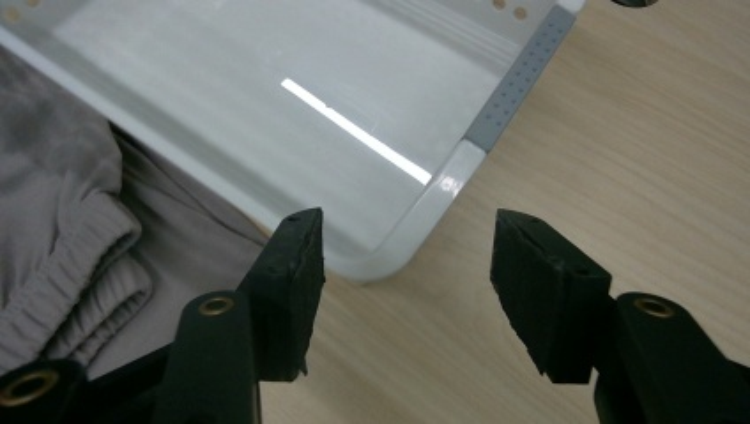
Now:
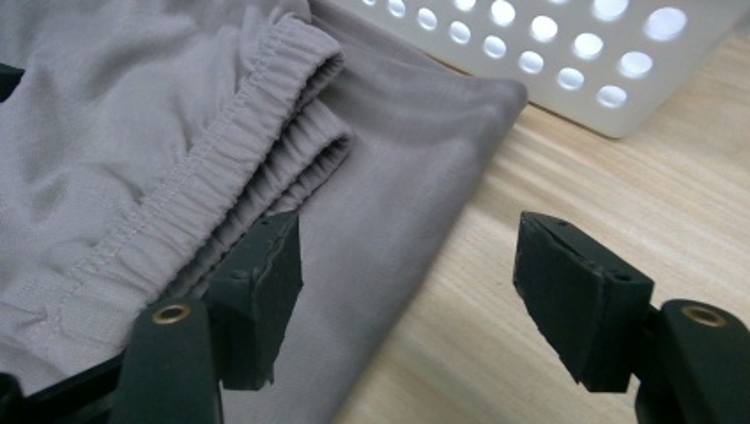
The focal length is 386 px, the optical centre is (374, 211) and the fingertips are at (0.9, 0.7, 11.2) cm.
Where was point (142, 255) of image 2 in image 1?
out of view
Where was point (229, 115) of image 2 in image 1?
[42, 275]
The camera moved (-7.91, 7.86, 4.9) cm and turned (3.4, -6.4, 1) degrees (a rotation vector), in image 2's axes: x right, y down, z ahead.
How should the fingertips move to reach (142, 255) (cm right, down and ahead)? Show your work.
Match in image 1: out of view, so can't triangulate
Estimated depth ≈ 11.9 cm
Right of the camera = (x - centre x) * depth / focal length = (142 - 374) * 11.9 / 386 = -7.2 cm
Down from the camera = (y - centre y) * depth / focal length = (255 - 211) * 11.9 / 386 = 1.4 cm
From the fingertips = (right, down, depth) - fingertips = (-7.2, 1.4, 11.9) - (0.9, 0.7, 11.2) = (-8.1, 0.7, 0.7) cm
Between the fingers? no
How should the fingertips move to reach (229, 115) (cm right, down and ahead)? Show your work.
Match in image 1: (42, 275)
Lens distortion: small
Without the rotation = (42, 275) rotated by (-3.4, 6.4, -1) degrees = (109, 298)
Parallax in y = 298 - 115 = 183 px
Pixels from centre = 298 - 211 = 87 px
Depth = (focal length * move down - pixels from centre * move ahead) / parallax = (386 * 7.86 - 87 * 4.9) / 183 = (3033.96 - 426.3) / 183 = 2607.66 / 183 = 14.2 cm
Right of the camera = (x - centre x) * depth / focal length = (229 - 374) * 14.2 / 386 = -5.3 cm
Down from the camera = (y - centre y) * depth / focal length = (115 - 211) * 14.2 / 386 = -3.5 cm
From the fingertips = (right, down, depth) - fingertips = (-5.3, -3.5, 14.2) - (0.9, 0.7, 11.2) = (-6.2, -4.2, 3.0) cm
Between the fingers? no
